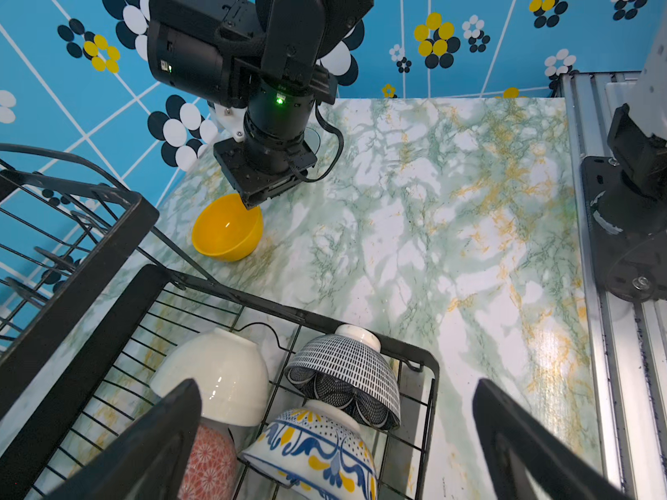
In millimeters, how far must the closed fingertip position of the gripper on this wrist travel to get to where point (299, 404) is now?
260

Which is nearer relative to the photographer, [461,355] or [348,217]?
[461,355]

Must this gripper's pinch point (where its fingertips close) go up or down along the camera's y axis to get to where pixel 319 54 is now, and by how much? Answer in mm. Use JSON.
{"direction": "up", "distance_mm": 173}

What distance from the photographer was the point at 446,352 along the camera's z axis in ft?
1.07

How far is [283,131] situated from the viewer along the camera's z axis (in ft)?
0.80

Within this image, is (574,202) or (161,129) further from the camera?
(161,129)

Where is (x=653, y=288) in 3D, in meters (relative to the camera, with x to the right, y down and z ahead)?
(0.337, 0.038, 0.300)

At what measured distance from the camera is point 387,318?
35.9 cm

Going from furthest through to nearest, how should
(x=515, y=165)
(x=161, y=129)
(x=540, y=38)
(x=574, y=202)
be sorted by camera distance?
1. (x=161, y=129)
2. (x=540, y=38)
3. (x=515, y=165)
4. (x=574, y=202)

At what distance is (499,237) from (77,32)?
717 millimetres

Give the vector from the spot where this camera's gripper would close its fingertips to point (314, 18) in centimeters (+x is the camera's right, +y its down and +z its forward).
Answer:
(-1.0, -17.4, 6.1)

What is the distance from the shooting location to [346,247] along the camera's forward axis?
0.43 m

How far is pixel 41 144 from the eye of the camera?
1.401 feet

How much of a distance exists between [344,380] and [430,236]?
253mm

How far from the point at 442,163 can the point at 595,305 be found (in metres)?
0.27

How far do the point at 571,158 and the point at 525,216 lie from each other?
13.1 centimetres

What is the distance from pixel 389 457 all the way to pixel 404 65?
2.125ft

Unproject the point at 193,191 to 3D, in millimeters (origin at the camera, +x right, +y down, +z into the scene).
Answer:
(-293, -117, 578)

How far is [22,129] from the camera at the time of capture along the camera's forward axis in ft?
1.33

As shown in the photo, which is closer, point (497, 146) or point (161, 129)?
point (497, 146)

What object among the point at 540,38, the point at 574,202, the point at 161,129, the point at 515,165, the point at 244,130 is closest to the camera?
the point at 244,130

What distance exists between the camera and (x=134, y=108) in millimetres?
530

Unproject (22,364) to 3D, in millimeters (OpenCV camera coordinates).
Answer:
(-153, 52, 139)

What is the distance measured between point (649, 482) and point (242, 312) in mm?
435

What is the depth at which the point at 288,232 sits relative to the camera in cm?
46.6

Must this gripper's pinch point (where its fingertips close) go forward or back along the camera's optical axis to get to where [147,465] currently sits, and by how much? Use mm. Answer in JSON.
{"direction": "back", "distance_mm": 26}

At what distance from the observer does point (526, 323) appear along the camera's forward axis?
322 mm
